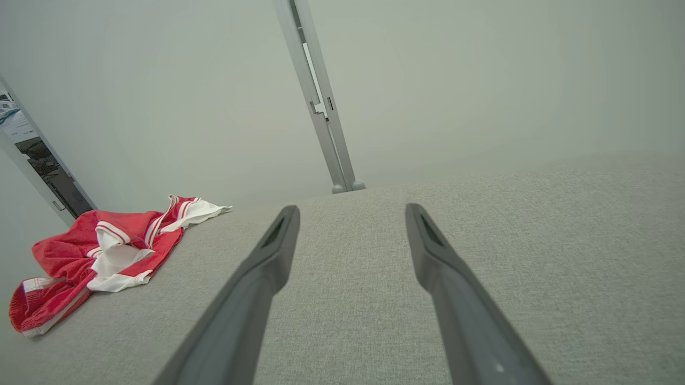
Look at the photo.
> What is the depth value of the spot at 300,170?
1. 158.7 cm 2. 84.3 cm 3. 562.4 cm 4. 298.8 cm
2
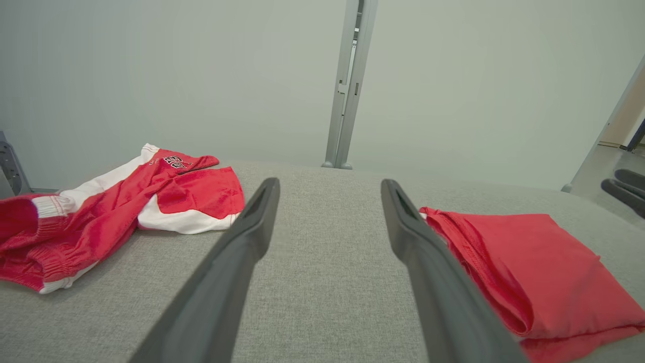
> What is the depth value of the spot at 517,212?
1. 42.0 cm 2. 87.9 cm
1
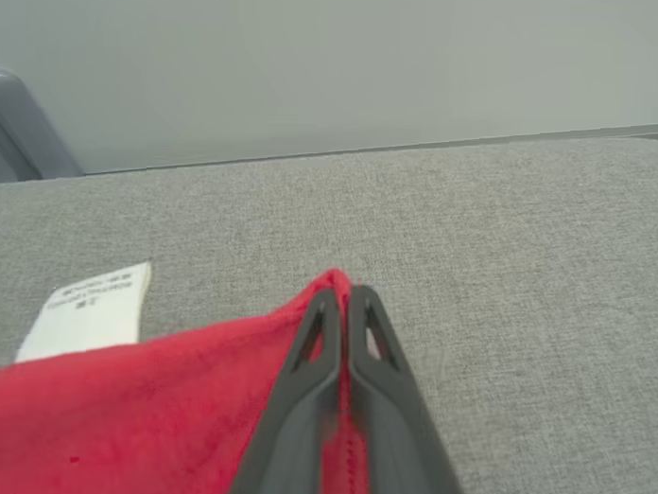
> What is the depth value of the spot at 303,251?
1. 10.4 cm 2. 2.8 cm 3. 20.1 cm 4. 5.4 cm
3
